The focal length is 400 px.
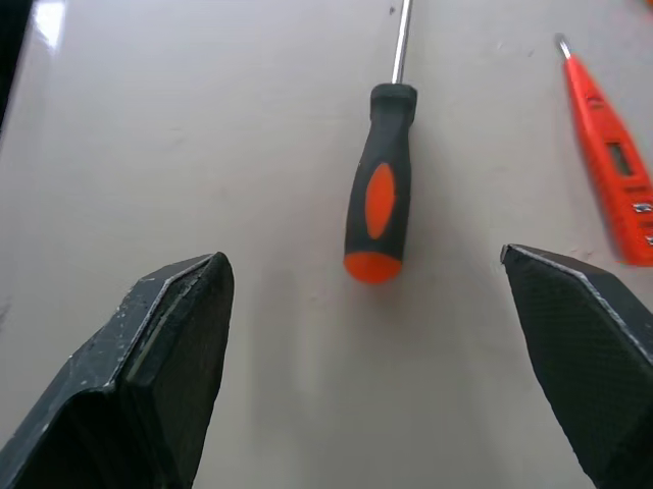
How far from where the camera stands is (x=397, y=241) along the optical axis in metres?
0.152

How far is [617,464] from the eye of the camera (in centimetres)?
6.1

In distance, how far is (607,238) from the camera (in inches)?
6.21

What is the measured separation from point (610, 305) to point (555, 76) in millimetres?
161

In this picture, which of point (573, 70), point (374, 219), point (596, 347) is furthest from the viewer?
point (573, 70)

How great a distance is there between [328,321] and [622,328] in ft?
0.356

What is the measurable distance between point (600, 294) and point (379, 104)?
0.135 meters

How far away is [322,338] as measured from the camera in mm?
157

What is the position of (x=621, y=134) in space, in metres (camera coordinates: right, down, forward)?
(0.126, -0.048, 0.169)

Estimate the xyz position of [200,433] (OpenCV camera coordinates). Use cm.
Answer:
(-2.3, 3.4, 7.2)

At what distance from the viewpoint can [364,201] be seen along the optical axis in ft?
0.519

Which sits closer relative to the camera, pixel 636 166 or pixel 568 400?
pixel 568 400

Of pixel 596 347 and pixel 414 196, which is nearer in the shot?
pixel 596 347

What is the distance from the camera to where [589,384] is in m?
0.067

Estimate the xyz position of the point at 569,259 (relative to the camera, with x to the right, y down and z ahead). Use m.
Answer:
(0.050, 0.003, 0.083)

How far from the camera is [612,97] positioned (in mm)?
177

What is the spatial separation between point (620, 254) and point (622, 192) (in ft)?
0.086

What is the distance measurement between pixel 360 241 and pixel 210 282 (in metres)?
0.081

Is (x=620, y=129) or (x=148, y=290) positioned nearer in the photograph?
(x=148, y=290)

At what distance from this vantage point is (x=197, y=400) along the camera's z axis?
0.071 metres

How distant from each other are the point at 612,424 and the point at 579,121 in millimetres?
155

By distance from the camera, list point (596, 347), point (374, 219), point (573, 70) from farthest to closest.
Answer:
point (573, 70)
point (374, 219)
point (596, 347)

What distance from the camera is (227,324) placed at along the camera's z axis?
0.095m
